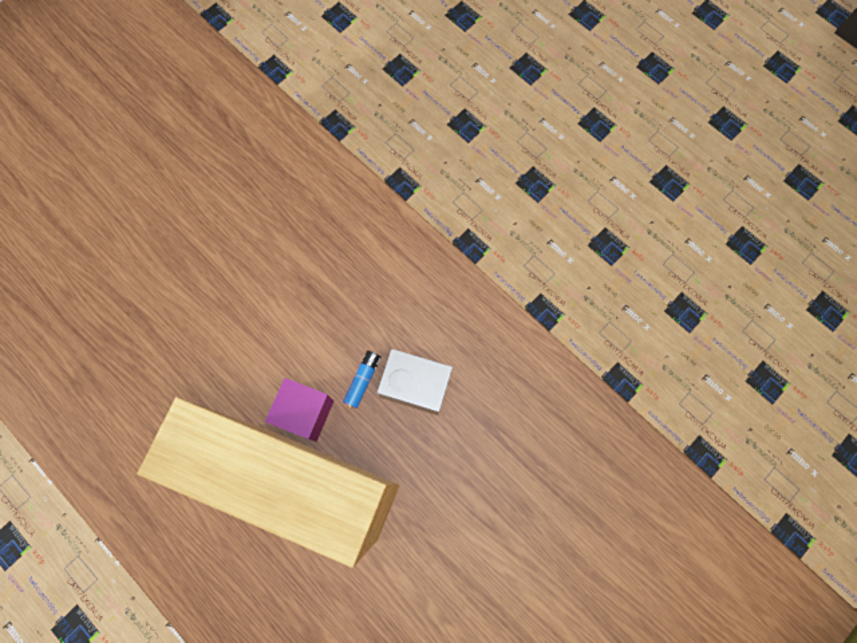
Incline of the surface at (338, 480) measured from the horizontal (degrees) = 0 deg
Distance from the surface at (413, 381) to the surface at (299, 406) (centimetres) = 12.3 cm
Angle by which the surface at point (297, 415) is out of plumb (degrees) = 90 deg
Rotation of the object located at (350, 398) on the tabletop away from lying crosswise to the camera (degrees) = 66 deg
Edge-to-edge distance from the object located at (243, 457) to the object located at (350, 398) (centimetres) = 5.7 cm
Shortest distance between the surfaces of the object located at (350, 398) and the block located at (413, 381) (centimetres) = 1.2 cm
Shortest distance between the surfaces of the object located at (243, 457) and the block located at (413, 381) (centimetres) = 8.0 cm
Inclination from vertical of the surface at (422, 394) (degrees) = 90 deg
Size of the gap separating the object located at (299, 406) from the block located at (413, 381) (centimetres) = 5.2 cm
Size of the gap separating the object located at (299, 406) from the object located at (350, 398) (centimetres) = 1.1 cm
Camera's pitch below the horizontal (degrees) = 75 deg
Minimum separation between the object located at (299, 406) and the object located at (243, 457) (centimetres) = 0.7 cm
